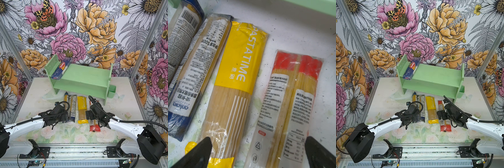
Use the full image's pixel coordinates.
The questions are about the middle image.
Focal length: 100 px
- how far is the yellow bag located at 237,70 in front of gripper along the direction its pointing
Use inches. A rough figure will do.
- 4 in in the pointing direction.
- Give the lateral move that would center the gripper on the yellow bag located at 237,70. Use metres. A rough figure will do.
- Approximately 0.04 m to the left.
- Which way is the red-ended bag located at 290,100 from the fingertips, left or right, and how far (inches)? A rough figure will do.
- About 2 in to the right.
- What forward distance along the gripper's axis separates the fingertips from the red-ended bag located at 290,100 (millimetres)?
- Looks like 65 mm.
